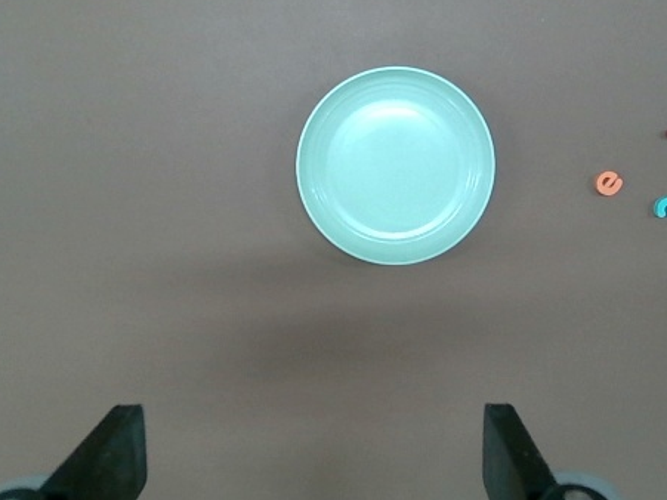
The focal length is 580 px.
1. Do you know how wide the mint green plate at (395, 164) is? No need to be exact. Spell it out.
Twenty centimetres.
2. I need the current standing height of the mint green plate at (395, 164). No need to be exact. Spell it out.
Two centimetres.
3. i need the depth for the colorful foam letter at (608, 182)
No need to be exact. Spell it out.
Sixty centimetres.
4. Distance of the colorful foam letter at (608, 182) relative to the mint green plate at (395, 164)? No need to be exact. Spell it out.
Twenty-two centimetres.
